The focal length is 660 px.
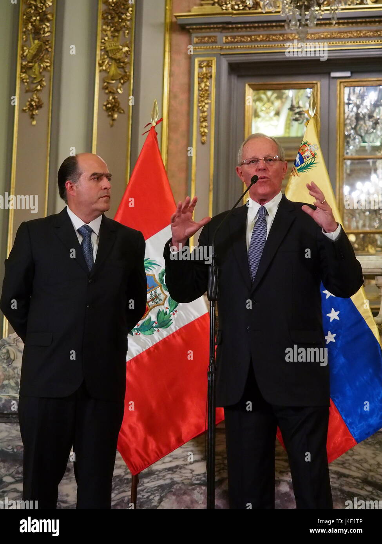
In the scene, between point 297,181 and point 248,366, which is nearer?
point 248,366

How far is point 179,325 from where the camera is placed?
3.21 meters

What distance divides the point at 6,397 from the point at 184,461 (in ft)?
3.11

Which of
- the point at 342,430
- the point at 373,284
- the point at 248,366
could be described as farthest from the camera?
the point at 373,284

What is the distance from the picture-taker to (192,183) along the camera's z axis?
4.61m

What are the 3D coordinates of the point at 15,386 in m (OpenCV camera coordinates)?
(-0.90, 0.59, 3.38)

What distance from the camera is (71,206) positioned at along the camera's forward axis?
247 centimetres

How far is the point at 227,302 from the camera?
225 centimetres

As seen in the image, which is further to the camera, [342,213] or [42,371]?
[342,213]

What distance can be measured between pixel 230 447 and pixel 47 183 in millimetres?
2989

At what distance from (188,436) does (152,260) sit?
891 mm

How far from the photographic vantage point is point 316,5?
13.1 ft

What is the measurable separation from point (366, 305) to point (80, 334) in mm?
1477

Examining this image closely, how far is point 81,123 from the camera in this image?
471 cm

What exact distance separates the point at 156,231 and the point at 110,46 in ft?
6.63

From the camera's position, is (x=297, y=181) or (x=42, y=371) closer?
(x=42, y=371)

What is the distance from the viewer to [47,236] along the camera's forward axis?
7.83ft

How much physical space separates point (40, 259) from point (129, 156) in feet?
7.96

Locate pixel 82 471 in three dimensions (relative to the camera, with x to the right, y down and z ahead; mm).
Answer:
(-368, 676, 2213)

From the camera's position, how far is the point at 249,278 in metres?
2.21

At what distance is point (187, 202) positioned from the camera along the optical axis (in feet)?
7.01

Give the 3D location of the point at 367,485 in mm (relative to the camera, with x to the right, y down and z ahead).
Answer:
(836, 1009, 3098)

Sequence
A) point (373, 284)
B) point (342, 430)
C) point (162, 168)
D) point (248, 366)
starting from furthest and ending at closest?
1. point (373, 284)
2. point (162, 168)
3. point (342, 430)
4. point (248, 366)
